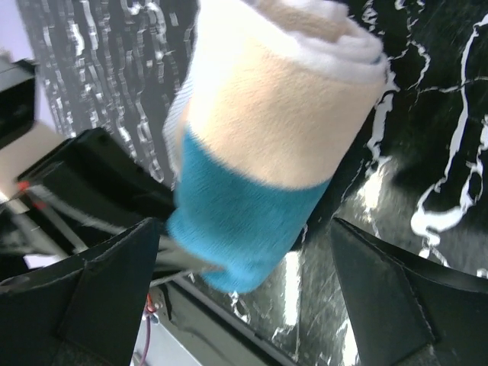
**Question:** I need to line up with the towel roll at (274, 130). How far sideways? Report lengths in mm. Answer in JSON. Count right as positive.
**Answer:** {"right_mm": 13}

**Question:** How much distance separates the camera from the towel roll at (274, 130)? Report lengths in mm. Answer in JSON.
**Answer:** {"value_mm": 117}

